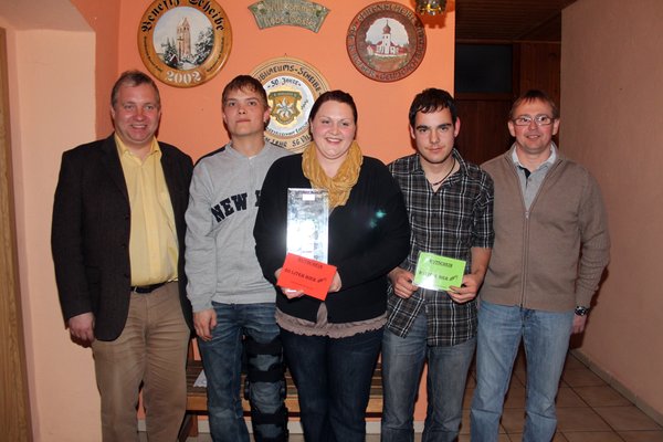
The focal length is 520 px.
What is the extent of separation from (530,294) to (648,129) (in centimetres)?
194

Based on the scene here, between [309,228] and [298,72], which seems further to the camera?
[298,72]

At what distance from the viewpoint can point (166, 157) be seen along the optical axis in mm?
2480

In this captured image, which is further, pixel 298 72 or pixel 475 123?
pixel 475 123

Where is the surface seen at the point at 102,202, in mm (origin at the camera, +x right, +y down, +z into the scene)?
(-1023, -81, 2299)

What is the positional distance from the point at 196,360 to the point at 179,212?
1155mm

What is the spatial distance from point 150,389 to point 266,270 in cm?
96

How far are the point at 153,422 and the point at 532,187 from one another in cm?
218

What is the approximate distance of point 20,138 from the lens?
2.69 meters

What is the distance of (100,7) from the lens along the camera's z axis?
2.76m

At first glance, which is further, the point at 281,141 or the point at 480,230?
the point at 281,141

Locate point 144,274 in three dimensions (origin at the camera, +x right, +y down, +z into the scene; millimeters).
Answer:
(-852, 244, 2346)

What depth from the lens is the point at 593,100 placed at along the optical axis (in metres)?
4.29

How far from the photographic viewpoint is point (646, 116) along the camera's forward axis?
3.55 m

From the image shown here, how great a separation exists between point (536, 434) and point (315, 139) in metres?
1.78

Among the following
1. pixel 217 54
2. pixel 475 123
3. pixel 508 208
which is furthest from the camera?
pixel 475 123

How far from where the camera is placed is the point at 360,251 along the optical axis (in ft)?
6.89

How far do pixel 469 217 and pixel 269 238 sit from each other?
882 millimetres

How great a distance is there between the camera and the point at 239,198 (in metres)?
2.32

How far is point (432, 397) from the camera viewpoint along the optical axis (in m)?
2.38

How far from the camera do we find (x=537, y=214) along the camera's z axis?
2.41 meters

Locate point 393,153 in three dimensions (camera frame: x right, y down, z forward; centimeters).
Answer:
(38, -41, 311)

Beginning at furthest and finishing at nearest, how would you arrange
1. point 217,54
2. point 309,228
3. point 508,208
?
point 217,54 → point 508,208 → point 309,228
